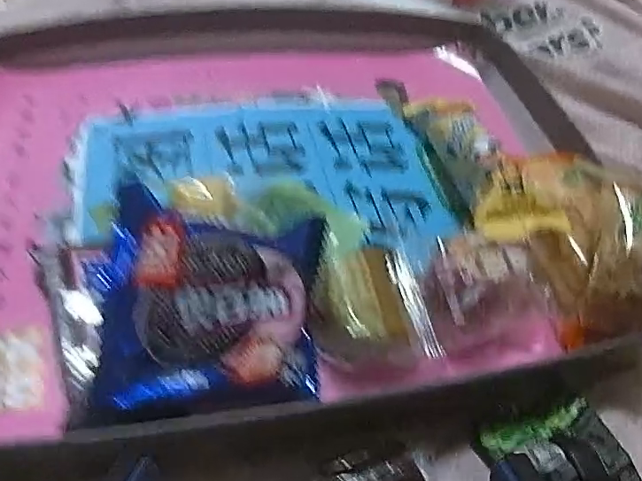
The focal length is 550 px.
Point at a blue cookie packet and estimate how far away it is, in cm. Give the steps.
Location: (204, 304)
Opposite edges: (104, 298), (306, 326)
Apparent size = √((306 - 104)² + (326 - 298)²) = 204 px
True size ≈ 6.0 cm
Depth = focal length · true size / apparent size = 550 · 6.0 / 204 = 16.2 cm
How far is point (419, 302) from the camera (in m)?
0.180
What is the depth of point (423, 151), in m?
0.261
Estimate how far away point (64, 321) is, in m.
0.161
